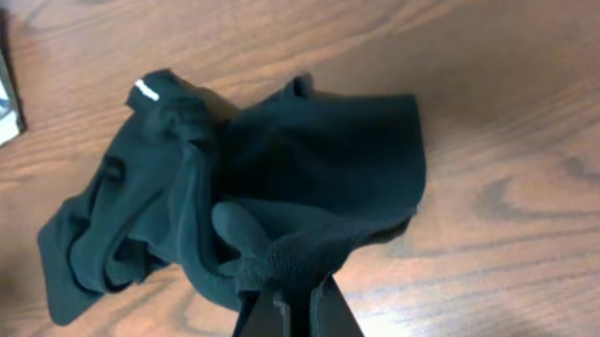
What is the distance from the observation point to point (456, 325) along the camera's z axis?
36.7cm

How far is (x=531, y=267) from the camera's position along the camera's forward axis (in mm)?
359

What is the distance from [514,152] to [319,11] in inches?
10.13

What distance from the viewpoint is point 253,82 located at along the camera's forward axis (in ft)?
1.581

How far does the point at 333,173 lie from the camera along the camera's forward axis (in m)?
0.412

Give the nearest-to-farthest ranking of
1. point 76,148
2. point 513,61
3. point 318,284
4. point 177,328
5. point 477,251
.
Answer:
point 318,284, point 477,251, point 513,61, point 177,328, point 76,148

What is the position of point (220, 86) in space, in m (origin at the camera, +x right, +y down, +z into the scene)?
(-0.094, -0.097, 0.494)

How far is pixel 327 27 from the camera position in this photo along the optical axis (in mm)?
469

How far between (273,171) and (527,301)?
25.3cm

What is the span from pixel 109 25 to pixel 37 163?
0.210 m

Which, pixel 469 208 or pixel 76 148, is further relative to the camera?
pixel 76 148

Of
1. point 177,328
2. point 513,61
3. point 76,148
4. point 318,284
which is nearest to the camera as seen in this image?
point 318,284

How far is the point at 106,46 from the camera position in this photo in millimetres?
564

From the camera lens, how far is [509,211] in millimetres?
374

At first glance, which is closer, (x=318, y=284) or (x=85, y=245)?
(x=318, y=284)

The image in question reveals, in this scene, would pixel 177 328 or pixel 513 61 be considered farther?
pixel 177 328

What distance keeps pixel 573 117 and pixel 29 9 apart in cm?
73.4

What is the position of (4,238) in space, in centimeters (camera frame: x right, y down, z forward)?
(-38.1, 9.0, 54.2)

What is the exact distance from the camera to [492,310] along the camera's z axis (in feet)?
1.185

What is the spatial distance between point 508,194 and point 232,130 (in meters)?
0.279

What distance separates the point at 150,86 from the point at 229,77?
97 mm

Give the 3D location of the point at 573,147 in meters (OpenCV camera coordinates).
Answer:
(0.240, -0.019, 0.369)

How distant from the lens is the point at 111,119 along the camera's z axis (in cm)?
53.3
